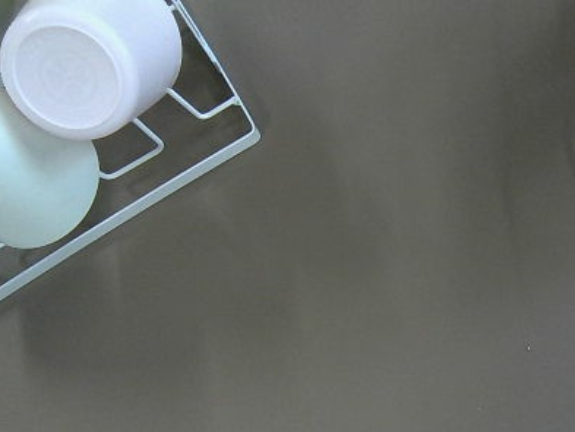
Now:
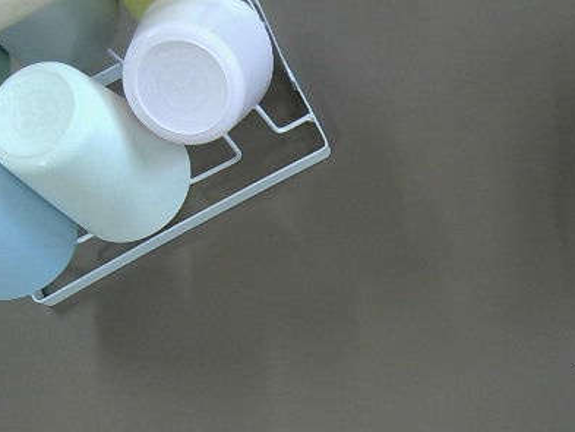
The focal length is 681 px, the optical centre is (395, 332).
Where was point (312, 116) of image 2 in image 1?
[237, 99]
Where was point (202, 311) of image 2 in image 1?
[134, 313]
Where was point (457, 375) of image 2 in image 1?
[405, 367]
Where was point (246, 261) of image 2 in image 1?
[177, 258]
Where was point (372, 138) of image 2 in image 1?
[303, 119]
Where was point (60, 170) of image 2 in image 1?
out of view
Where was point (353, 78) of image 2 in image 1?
[280, 55]
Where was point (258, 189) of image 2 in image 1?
[185, 180]
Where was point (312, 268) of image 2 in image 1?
[247, 262]
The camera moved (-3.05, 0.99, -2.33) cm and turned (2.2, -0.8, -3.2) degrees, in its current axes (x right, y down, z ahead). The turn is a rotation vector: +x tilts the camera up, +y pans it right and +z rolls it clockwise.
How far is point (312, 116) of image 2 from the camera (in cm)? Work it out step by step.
Match in image 1: (237, 99)
Lens distortion: small
Corrected for the turn = (237, 99) rotated by (-2.2, 0.8, 3.2) degrees = (261, 120)
Disparity in x = 261 − 312 = -51 px
Pixels from centre = 261 − 395 = -134 px
Depth = (focal length × move right − pixels from centre × move ahead) / disparity = (681 × (-3.05) − (-134) × (-2.33)) / (-51) = (-2077.05 − 312.22) / (-51) = -2389.27 / (-51) = 46.8 cm
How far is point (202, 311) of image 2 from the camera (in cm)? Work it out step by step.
Match in image 1: (134, 313)
Lens distortion: small
Corrected for the turn = (134, 313) rotated by (-2.2, 0.8, 3.2) degrees = (146, 325)
Disparity in x = 146 − 202 = -56 px
Pixels from centre = 146 − 395 = -249 px
Depth = (focal length × move right − pixels from centre × move ahead) / disparity = (681 × (-3.05) − (-249) × (-2.33)) / (-56) = (-2077.05 − 580.17) / (-56) = -2657.22 / (-56) = 47.5 cm
